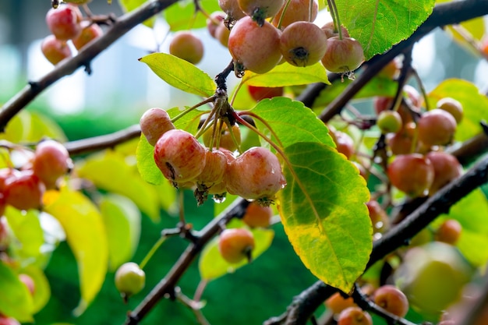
What would you say the width of the crabapple near <256, 175> is? Reply in plain English. -> I'd estimate 2.1 centimeters.
What's the grasp width for the green leaf near <326, 213>? Reply in plain English. -> 3.6 centimeters or so.
The length of the green leaf near <326, 213> is what? Reply in plain English. -> Estimated 6.2 centimeters.
How far is the green leaf near <326, 213> from me, looking through this camera? Reply in plain English. -> The green leaf near <326, 213> sits about 35.1 centimeters away.
distance from camera to the cluster of crabapple near <211, 160>? Reply in plain English. -> About 32.1 centimeters from the camera.
Looking at this photo, what's the depth of the crabapple near <256, 175>? Reply in plain English. -> The camera is 31.5 centimeters from the crabapple near <256, 175>.
